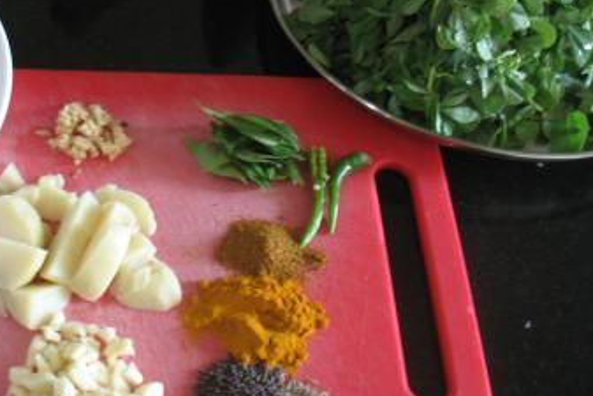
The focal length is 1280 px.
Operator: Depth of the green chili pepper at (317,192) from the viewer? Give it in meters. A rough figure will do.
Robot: 0.64m
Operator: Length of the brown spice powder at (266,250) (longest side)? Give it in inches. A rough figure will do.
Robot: 2in
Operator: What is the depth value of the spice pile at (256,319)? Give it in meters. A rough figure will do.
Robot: 0.59m
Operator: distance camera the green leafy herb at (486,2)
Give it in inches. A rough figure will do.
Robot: 24in
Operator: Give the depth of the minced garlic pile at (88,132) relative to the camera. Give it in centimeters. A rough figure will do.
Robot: 65cm
